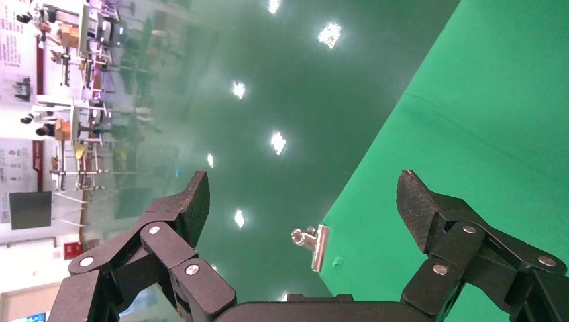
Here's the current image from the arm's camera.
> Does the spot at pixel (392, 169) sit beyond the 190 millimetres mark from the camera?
Yes.
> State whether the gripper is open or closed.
The gripper is open.
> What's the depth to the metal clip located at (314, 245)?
473 millimetres.
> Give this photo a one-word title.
Workshop
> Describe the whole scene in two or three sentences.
A black two-fingered gripper reaches in from the bottom of the view over a bright green surface, with a small metal clip at the surface's edge. Beyond it is a shiny dark green floor reflecting the overhead lights. The room appears sideways, with cluttered tables and equipment along a white wall on the left.
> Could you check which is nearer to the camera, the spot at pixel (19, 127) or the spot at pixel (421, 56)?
The spot at pixel (421, 56).
